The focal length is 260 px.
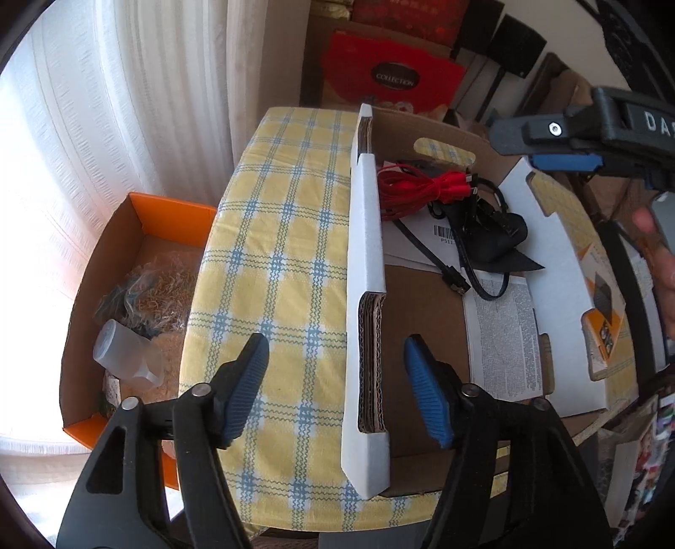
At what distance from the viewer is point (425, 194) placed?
17.5cm

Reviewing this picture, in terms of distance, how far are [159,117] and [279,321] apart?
0.30 m

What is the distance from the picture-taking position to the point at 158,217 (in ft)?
0.89

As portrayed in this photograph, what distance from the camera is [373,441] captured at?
0.241 ft

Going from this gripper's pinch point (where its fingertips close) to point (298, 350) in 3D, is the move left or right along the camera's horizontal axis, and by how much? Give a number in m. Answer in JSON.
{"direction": "left", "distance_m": 0.022}

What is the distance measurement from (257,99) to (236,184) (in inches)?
6.97

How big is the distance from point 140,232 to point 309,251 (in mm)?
275

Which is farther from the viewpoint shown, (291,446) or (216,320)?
(216,320)

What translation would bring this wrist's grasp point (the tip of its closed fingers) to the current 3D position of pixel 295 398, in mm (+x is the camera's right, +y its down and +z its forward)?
(-22, 37, 4)

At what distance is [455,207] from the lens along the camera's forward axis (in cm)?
19.1

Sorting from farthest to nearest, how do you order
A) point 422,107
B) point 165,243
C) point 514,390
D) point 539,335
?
point 422,107 → point 165,243 → point 539,335 → point 514,390

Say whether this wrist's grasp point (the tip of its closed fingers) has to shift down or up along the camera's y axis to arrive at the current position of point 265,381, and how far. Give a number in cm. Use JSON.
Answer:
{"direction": "down", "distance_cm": 2.9}

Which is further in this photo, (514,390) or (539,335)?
(539,335)

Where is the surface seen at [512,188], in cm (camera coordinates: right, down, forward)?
(18.7, -8.7, 21.7)

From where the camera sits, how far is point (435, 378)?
0.267ft

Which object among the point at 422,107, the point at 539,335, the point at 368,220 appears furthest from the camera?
the point at 422,107

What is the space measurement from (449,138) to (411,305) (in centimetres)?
16.1

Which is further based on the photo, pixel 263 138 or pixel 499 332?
pixel 263 138

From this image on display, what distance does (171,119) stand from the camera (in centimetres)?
24.4

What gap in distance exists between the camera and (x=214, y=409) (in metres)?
0.07

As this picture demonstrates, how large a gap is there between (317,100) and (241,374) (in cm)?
67.6

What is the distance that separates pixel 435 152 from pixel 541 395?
0.24 m

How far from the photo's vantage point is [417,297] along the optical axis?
0.17 meters

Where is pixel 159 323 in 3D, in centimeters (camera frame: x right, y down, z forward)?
(-20.6, 6.1, 25.2)

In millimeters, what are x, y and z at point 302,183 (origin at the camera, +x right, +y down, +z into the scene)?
(-27, -75, 211)

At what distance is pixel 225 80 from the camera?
235mm

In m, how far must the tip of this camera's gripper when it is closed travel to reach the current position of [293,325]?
0.04
